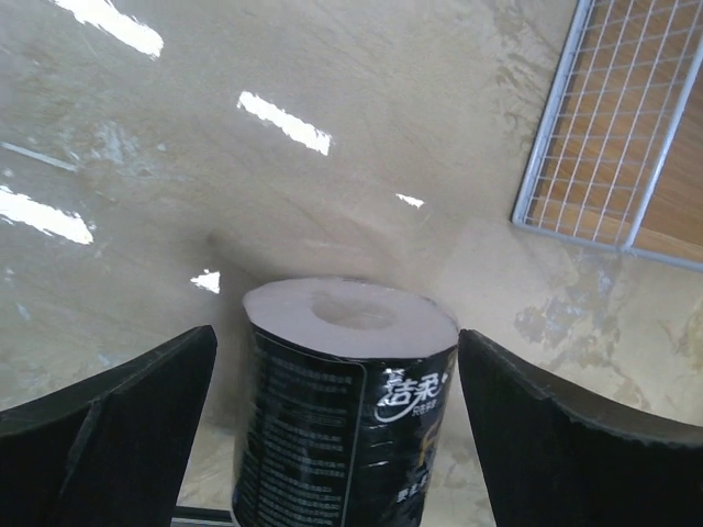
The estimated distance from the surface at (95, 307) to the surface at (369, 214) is 5.8in.
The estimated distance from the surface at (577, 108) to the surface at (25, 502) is 11.4in.
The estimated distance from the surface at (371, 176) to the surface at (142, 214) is 4.6in.
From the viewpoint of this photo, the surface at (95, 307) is 7.9in away.
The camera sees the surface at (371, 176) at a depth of 9.3in.
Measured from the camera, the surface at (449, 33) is 9.1in away.
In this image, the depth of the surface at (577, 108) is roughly 9.9in.
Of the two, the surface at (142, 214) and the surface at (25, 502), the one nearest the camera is the surface at (25, 502).
